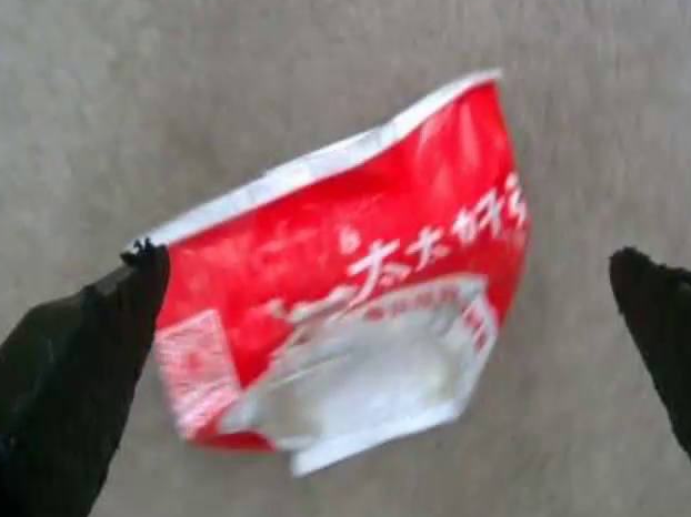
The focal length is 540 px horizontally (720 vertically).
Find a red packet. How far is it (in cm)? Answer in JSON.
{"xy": [347, 311], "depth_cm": 20.9}
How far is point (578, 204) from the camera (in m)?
0.234
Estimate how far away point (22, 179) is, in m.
0.232
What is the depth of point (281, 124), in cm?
23.5
